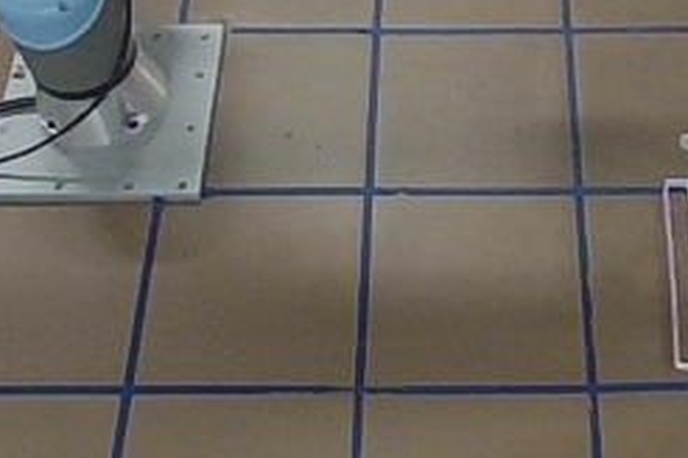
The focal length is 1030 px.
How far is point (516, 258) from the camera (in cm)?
114.1
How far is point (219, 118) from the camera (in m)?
1.231
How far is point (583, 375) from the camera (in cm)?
106.9
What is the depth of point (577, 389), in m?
1.061
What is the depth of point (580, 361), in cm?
107.8
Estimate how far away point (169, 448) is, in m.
1.035
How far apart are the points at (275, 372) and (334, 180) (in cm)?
24.3
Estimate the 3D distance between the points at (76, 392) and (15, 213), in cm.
24.3
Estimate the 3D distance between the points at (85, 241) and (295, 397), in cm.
31.2
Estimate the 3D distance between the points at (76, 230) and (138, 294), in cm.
11.4
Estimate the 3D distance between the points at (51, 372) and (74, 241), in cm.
15.8
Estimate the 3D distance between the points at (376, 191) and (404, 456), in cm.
31.5
